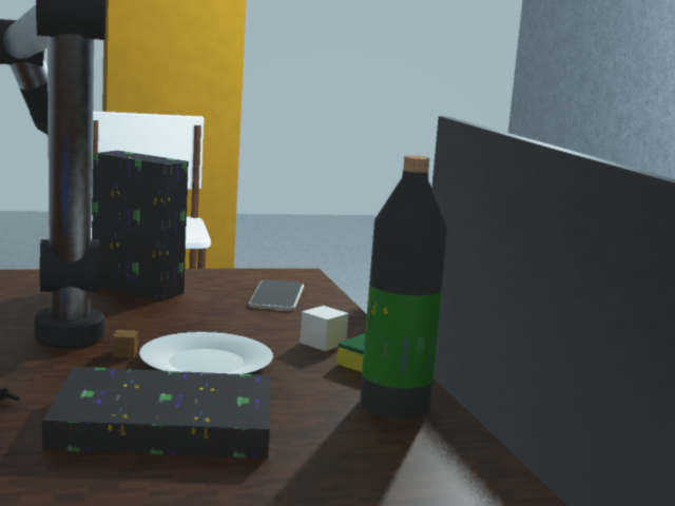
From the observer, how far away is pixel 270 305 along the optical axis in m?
1.565

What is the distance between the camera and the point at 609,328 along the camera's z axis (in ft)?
4.271

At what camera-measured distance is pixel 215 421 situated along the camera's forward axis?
1039 millimetres

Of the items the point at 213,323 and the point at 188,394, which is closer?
the point at 188,394

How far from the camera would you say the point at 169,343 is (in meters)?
1.338

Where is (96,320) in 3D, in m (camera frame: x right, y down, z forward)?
(-0.334, 0.094, 1.342)

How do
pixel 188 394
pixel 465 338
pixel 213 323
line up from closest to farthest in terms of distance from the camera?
pixel 188 394, pixel 213 323, pixel 465 338

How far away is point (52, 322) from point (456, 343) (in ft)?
2.519

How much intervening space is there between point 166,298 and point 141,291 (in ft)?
0.139

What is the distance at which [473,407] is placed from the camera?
1.713m

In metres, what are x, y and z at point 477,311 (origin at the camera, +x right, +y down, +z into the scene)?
(0.245, 0.102, 1.697)

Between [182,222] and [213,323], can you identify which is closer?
[213,323]

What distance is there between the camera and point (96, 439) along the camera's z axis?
101.7 cm

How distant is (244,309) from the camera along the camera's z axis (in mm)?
1559

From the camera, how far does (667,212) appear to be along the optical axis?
1181 mm

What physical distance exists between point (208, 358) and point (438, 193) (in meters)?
0.714

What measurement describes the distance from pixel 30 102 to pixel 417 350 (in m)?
0.839
